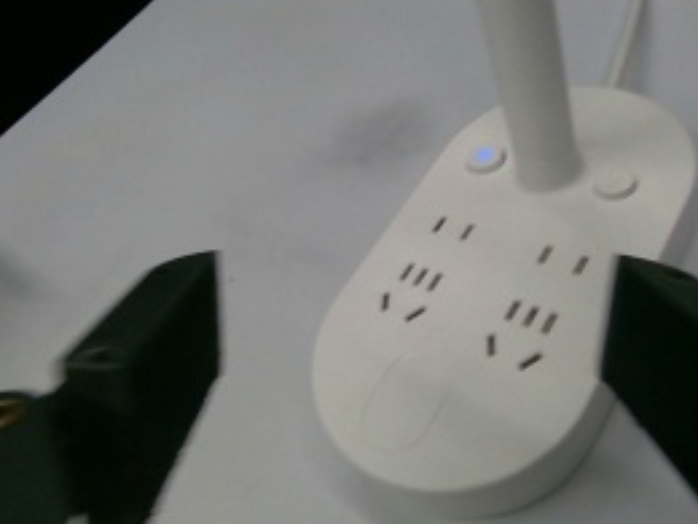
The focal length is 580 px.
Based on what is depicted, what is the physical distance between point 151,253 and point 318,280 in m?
0.12

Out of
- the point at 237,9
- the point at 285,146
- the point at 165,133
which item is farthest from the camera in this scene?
the point at 237,9

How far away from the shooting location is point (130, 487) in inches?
2.79

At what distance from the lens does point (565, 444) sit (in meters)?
0.16

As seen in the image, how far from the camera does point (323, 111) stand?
0.36m

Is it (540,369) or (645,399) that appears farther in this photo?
(540,369)

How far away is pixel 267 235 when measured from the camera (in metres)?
0.31

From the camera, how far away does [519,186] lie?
219 mm

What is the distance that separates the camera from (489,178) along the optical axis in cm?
22.8

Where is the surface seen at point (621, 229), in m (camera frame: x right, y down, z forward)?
(0.091, -0.011, 0.192)

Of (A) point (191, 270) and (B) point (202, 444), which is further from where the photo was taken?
(B) point (202, 444)

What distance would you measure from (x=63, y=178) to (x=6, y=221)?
0.171ft

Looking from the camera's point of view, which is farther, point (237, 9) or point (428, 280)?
point (237, 9)

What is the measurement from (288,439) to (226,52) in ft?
1.11

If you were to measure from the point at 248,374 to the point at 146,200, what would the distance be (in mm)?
173

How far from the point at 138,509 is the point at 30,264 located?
0.36 metres

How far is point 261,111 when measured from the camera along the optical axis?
1.267 feet

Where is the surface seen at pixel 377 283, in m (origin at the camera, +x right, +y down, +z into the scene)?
(0.011, 0.008, 0.219)

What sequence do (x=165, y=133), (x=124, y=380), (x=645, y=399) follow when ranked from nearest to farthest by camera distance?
(x=124, y=380) → (x=645, y=399) → (x=165, y=133)

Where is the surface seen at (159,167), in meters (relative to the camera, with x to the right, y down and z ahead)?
(-0.129, -0.064, 0.395)

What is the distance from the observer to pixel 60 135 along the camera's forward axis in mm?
492

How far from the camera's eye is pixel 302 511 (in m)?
0.21

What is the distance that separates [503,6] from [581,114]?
0.282 ft
